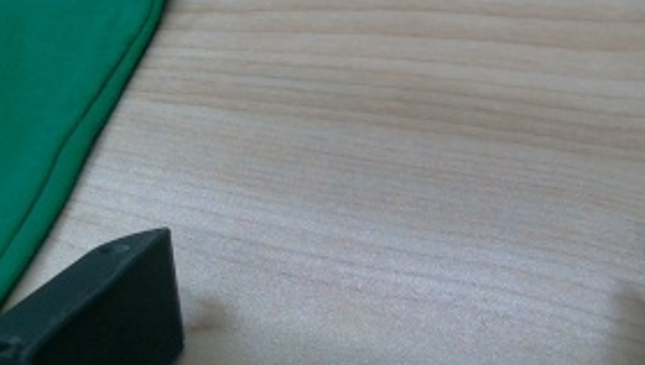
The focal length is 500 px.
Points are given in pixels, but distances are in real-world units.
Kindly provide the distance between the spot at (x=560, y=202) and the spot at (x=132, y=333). 8.9 centimeters
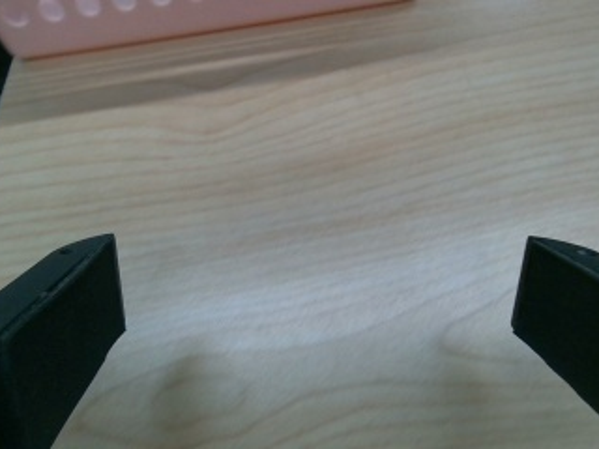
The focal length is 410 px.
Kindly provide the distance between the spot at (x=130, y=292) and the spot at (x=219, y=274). 2.8 centimeters
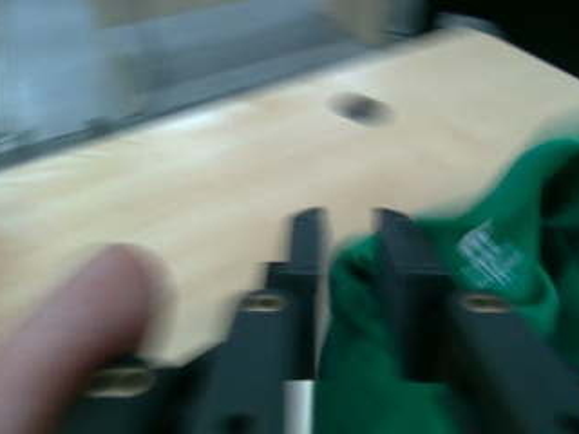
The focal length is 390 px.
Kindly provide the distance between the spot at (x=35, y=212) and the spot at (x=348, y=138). 27.8 centimeters
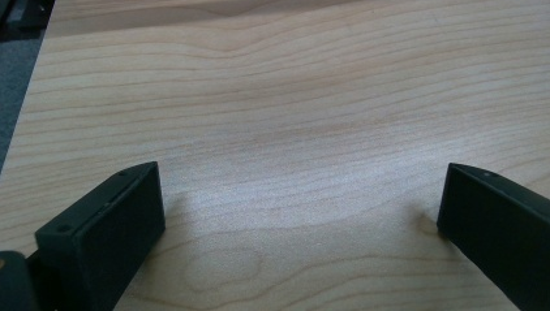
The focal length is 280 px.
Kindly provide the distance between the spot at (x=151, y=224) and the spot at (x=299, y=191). 5.0 centimeters
